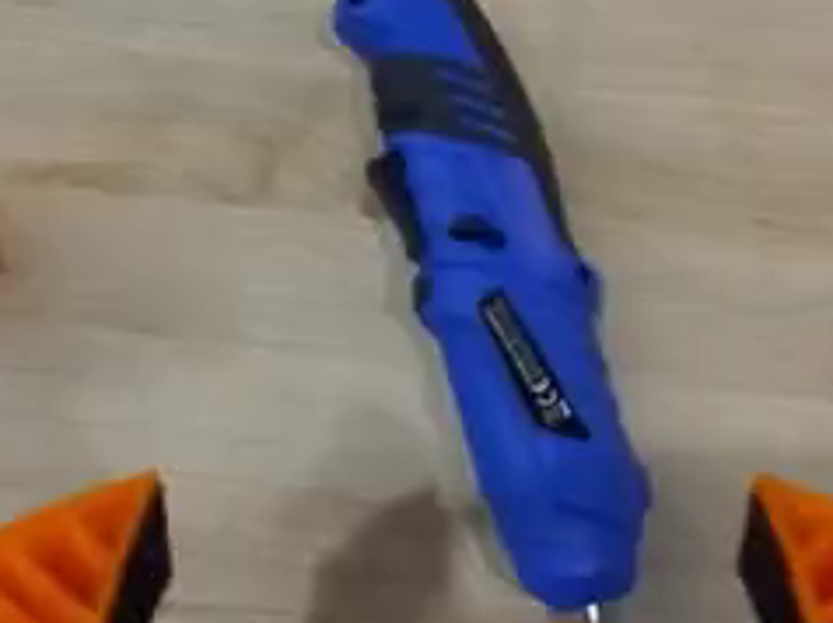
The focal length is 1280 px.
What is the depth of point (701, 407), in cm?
41.1
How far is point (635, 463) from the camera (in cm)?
37.6
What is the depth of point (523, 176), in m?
0.383
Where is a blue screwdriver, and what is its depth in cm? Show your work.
Pixel: (463, 183)
Edges: (437, 350), (599, 291)
Apparent size = sqrt((599 - 437)**2 + (350 - 291)**2) = 172 px
True size ~ 5.2 cm
Distance = focal length * true size / apparent size = 1280 * 5.2 / 172 = 38.7 cm
